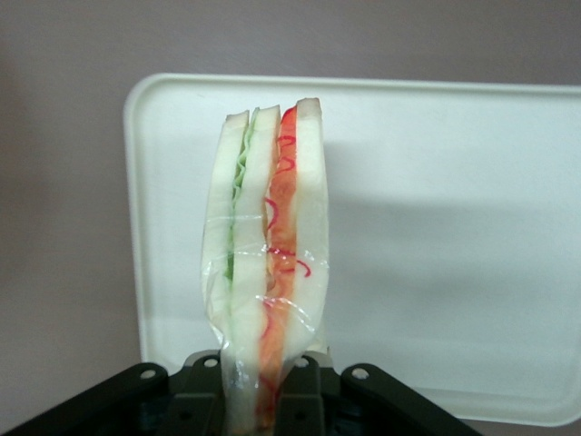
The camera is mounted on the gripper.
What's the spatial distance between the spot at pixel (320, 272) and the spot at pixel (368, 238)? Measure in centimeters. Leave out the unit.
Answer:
15.8
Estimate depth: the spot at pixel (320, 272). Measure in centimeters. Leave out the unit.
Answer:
12.5
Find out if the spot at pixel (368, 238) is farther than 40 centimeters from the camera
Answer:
no
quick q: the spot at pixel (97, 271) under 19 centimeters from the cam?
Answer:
no
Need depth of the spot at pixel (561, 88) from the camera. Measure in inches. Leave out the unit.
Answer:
9.4
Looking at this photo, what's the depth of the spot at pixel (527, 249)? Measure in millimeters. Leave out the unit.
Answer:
267
